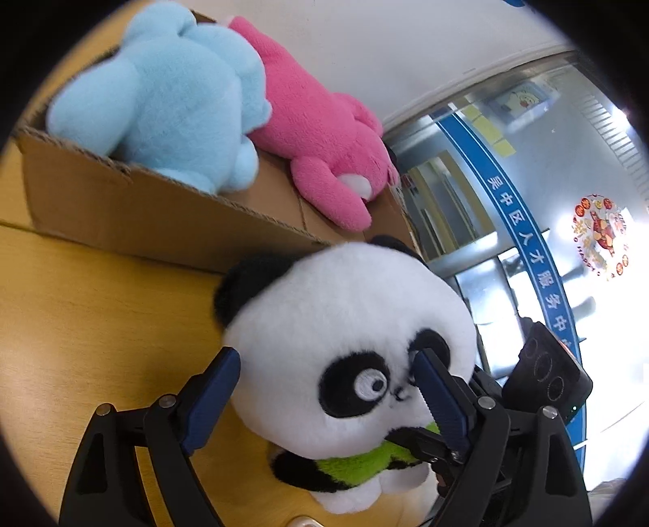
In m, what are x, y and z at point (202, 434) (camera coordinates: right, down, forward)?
(-0.044, 0.055, 0.067)

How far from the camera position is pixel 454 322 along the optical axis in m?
0.124

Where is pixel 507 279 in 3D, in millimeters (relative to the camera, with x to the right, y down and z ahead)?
(610, 4, 678)

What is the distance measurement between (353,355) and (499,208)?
889 millimetres

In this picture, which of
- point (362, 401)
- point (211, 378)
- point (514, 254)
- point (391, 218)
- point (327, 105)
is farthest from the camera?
point (514, 254)

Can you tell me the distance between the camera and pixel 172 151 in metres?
0.097

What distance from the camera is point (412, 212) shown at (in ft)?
3.062

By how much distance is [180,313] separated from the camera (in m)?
0.151

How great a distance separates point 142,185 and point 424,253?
93.1 cm

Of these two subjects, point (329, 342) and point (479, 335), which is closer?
point (329, 342)

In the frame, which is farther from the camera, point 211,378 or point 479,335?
point 479,335

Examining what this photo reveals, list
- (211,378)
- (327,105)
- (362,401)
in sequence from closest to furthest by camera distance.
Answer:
(211,378)
(362,401)
(327,105)

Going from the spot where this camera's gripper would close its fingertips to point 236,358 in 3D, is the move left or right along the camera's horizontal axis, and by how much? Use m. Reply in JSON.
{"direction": "left", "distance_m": 0.042}

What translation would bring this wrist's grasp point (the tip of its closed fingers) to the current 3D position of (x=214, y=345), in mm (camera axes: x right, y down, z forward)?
(-81, 14, 33)

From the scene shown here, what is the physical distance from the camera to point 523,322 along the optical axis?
62.2 centimetres

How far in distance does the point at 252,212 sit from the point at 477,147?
40.99 inches

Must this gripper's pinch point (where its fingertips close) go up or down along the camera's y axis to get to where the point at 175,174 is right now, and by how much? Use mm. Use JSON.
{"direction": "up", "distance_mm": 90}

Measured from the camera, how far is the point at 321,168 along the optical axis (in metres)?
0.301

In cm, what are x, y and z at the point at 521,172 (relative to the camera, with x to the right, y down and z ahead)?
(72.4, -39.6, 64.6)

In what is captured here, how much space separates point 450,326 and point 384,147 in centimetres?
33.9

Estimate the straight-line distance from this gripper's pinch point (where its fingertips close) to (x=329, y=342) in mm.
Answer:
17

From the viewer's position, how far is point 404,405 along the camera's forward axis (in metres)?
0.118

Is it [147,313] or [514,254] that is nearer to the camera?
[147,313]

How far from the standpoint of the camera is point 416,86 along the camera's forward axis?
736 mm

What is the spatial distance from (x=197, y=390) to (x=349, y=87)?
0.998 metres

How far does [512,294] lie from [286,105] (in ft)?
2.734

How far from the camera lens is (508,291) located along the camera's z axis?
67.2 cm
